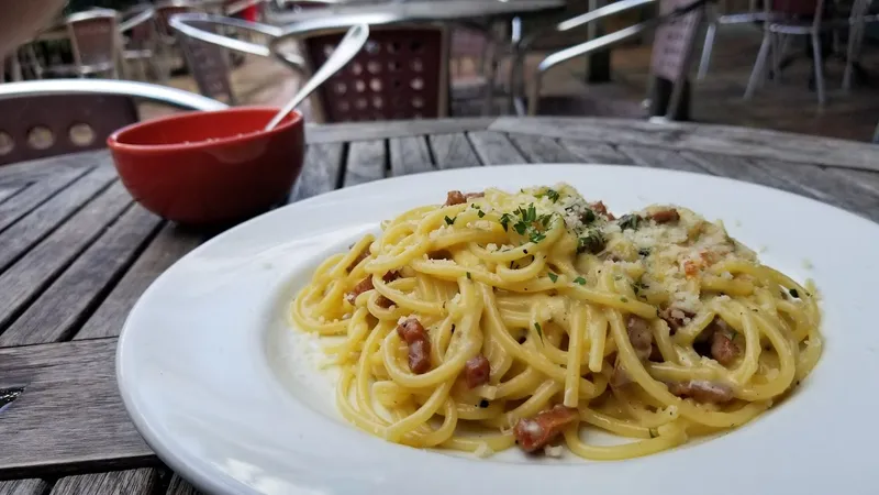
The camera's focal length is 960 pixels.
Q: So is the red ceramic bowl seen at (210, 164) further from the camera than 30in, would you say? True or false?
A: False
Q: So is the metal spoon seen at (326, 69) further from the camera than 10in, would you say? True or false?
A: True
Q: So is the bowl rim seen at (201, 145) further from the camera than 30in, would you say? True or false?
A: False
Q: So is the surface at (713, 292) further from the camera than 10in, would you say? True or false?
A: True
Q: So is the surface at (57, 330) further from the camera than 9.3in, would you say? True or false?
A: True
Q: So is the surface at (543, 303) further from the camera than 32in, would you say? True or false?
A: False
